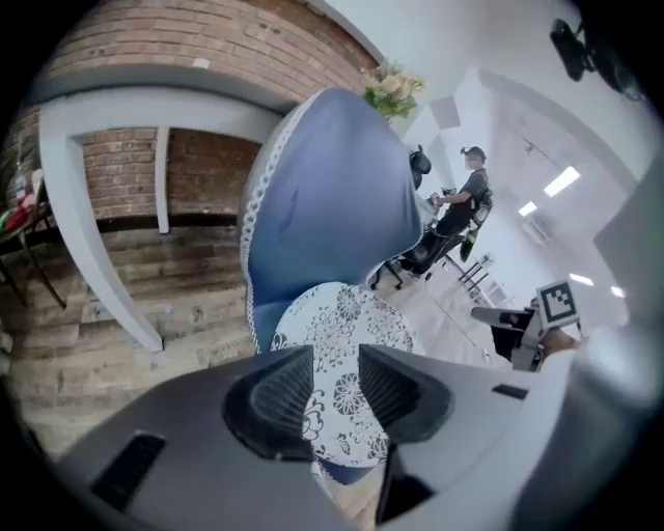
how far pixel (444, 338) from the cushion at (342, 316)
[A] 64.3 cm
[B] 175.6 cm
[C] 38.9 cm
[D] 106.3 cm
B
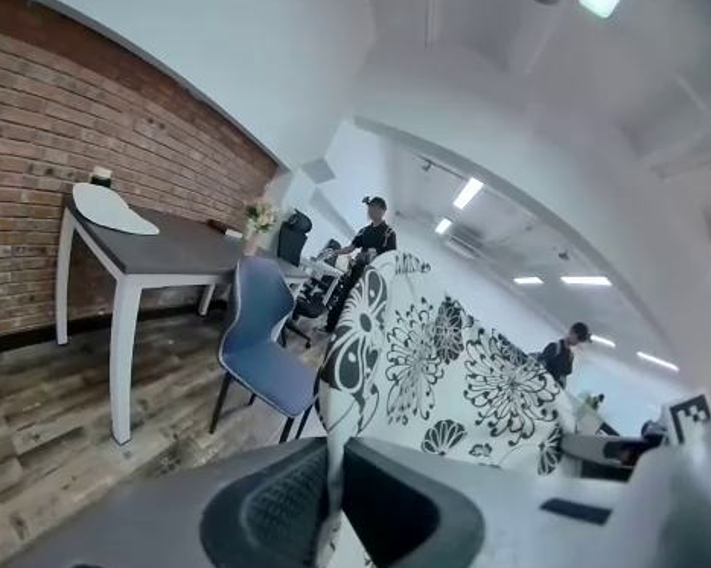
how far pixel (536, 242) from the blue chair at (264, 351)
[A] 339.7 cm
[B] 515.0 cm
B
